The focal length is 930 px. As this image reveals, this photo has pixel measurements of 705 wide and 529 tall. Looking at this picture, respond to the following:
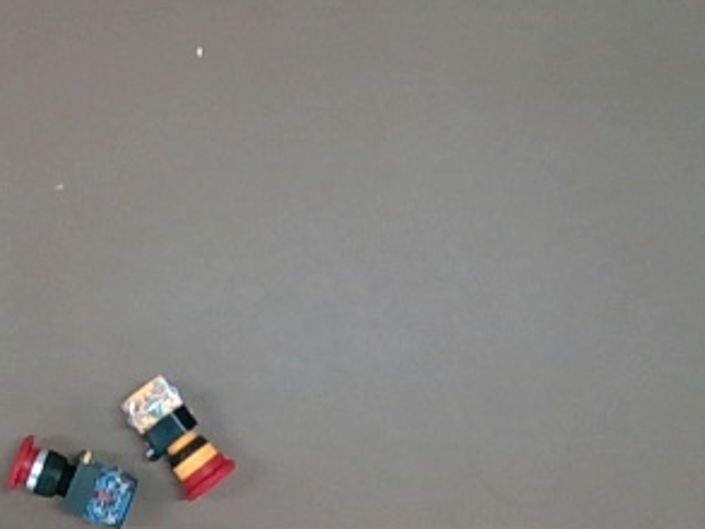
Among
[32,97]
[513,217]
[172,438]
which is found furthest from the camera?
[513,217]

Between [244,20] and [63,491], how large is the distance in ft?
1.077

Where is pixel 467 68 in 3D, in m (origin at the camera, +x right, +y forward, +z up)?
(0.072, 0.652, 0.127)

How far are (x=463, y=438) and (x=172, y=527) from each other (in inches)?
7.82

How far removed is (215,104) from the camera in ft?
2.036

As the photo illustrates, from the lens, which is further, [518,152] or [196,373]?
[518,152]

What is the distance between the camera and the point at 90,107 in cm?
60.7

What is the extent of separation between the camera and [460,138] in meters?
0.645

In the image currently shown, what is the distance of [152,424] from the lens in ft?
1.844

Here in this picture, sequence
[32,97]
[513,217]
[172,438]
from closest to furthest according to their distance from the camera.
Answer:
[172,438] → [32,97] → [513,217]

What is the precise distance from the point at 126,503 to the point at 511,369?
26.5cm

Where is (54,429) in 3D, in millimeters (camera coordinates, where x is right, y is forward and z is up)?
(-192, 575, -106)

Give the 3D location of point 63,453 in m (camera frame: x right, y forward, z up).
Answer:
(-0.186, 0.575, -0.121)

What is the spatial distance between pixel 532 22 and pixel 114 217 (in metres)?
0.305

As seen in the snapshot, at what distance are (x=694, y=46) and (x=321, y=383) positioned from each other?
13.11 inches

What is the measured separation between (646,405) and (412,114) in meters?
0.245

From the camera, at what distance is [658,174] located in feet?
2.178

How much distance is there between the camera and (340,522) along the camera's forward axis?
600 millimetres

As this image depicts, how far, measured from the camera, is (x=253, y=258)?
0.612 metres

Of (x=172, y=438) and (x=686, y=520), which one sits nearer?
(x=172, y=438)

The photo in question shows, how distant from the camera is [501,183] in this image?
0.646m

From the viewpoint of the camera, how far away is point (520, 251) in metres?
0.642

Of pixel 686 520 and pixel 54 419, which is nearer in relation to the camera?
pixel 54 419
